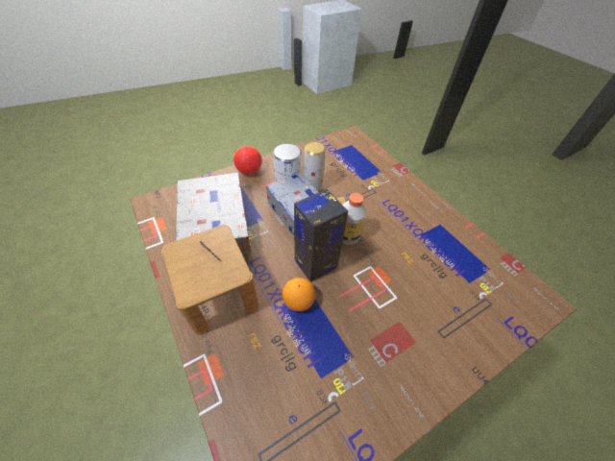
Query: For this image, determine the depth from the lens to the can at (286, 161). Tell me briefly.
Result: I'd say 771 mm.
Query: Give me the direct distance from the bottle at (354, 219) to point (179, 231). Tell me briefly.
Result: About 385 mm.
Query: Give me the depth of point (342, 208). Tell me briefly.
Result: It's 557 mm away.
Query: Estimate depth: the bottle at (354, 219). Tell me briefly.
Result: Depth: 675 mm.
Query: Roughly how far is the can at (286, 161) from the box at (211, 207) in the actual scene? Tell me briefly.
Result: It comes to 216 mm.
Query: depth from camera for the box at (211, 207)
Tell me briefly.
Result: It's roughly 724 mm from the lens.
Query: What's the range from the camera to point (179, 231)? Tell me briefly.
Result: It's roughly 676 mm from the lens.
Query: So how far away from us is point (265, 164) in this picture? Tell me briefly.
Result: Close to 928 mm.
